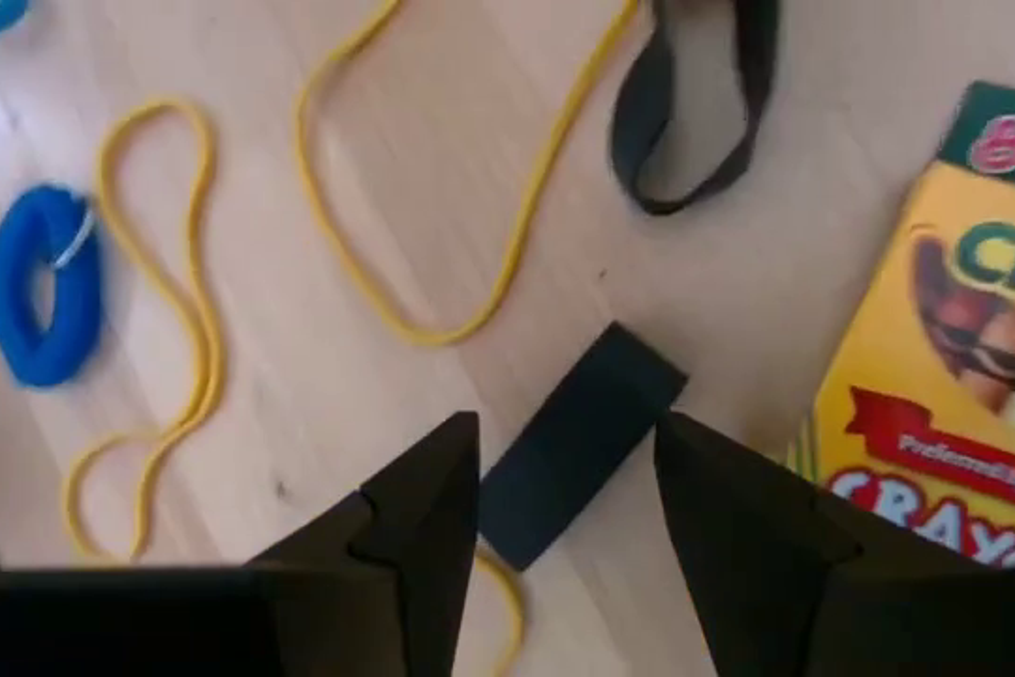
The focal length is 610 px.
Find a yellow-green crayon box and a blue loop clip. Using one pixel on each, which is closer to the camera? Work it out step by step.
Yellow-green crayon box: pixel (961, 433), depth ~ 10.3 cm
Blue loop clip: pixel (46, 228), depth ~ 17.8 cm
Depths: 10.3 < 17.8
Answer: yellow-green crayon box
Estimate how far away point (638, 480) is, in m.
0.133
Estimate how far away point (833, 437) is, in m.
0.110
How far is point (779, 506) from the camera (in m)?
0.070
